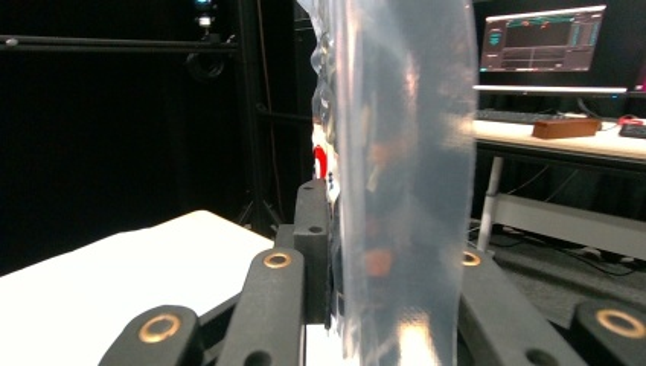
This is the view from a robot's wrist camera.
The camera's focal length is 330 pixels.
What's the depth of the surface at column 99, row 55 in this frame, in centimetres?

The camera is 110.1 cm from the surface at column 99, row 55.

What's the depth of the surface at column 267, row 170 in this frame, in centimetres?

The camera is 165.8 cm from the surface at column 267, row 170.

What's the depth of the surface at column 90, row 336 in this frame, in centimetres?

The camera is 38.6 cm from the surface at column 90, row 336.

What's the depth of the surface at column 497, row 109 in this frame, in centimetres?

The camera is 144.3 cm from the surface at column 497, row 109.

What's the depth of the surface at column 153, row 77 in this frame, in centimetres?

The camera is 125.7 cm from the surface at column 153, row 77.

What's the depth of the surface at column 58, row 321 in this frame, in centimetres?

The camera is 40.8 cm from the surface at column 58, row 321.

